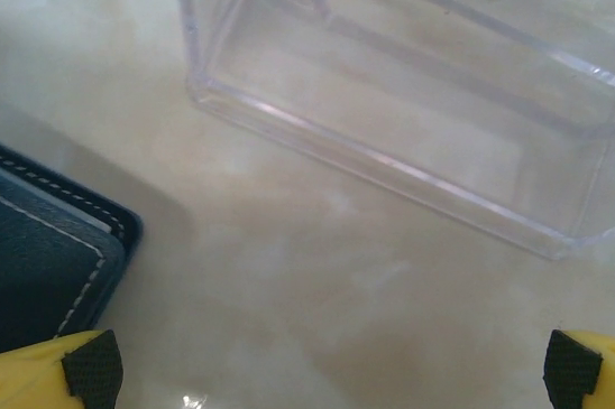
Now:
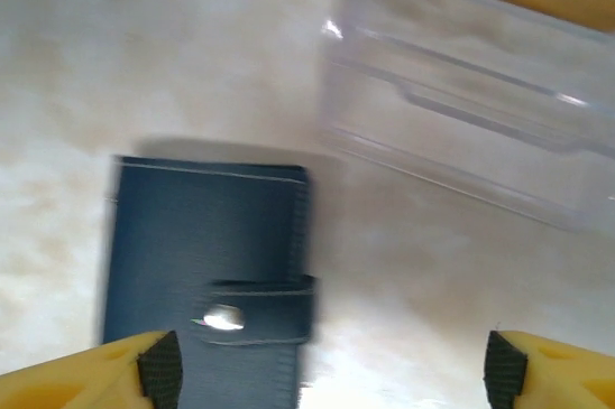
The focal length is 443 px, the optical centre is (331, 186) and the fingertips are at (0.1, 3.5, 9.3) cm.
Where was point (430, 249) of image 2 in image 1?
[353, 280]
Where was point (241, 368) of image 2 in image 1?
out of view
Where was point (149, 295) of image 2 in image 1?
out of view
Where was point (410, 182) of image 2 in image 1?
[328, 174]
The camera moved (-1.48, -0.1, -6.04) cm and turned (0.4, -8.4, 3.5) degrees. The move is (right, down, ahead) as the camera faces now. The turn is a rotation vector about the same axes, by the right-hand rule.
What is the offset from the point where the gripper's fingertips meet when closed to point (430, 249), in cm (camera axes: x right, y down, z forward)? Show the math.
Match in image 1: (353, 280)
Lens distortion: small
Without the rotation = (353, 280) rotated by (-0.4, 8.4, -3.5) degrees = (425, 282)
Parallax in y = 282 - 249 = 33 px
Pixels from centre = 282 - 186 = 96 px
Depth = (focal length · move down - pixels from centre · move ahead) / parallax = (443 · (-0.1) - 96 · (-6.04)) / 33 = (-44.3 - (-579.84)) / 33 = 535.54 / 33 = 16.2 cm
Right of the camera = (x - centre x) · depth / focal length = (430 - 331) · 16.2 / 443 = 3.6 cm
Down from the camera = (y - centre y) · depth / focal length = (249 - 186) · 16.2 / 443 = 2.3 cm
From the fingertips = (right, down, depth) - fingertips = (3.6, 2.3, 16.2) - (0.1, 3.5, 9.3) = (3.5, -1.2, 6.9) cm
Between the fingers? no
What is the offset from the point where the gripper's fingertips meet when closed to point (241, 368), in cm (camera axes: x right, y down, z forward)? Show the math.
Match in image 1: out of view, so can't triangulate
Depth by eye ≈ 15.4 cm
Right of the camera = (x - centre x) · depth / focal length = (241 - 331) · 15.4 / 443 = -3.1 cm
Down from the camera = (y - centre y) · depth / focal length = (368 - 186) · 15.4 / 443 = 6.3 cm
From the fingertips = (right, down, depth) - fingertips = (-3.1, 6.3, 15.4) - (0.1, 3.5, 9.3) = (-3.2, 2.8, 6.1) cm
Between the fingers? no
